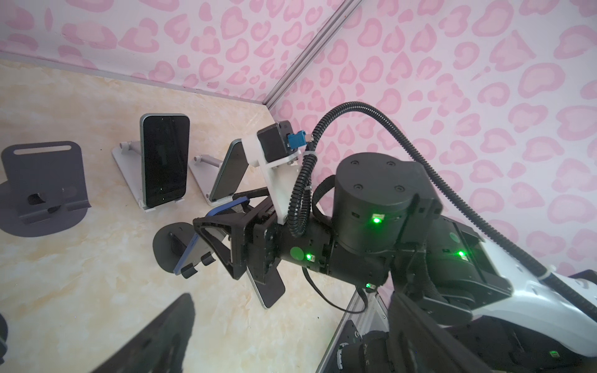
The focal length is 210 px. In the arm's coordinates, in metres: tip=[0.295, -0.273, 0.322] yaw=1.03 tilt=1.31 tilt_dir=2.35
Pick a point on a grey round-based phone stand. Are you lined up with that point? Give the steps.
Grey round-based phone stand: at (44, 202)
Where the gripper would land, going straight down: (124, 359)
Offset right in the image ≈ -0.152 m
Offset up in the image ≈ 0.122 m
Image right, in the arm's axes = (cos(yaw), sin(yaw)) = (cos(1.03), sin(1.03)) = (0.515, 0.857)
Image up, in the arm's axes = (-sin(yaw), cos(yaw)) = (-0.857, 0.515)
Move = offset right · image right + offset up · image up = -0.152 · (0.515, 0.857) + 0.122 · (-0.857, 0.515) = (-0.183, -0.067) m
Target = tip + move = (0.295, -0.273) + (-0.183, -0.067) = (0.112, -0.340) m
Length of the move = √((-0.183)² + (-0.067)²) = 0.195 m
Lined up (within 0.02 m)? 0.195 ≥ 0.02, so no
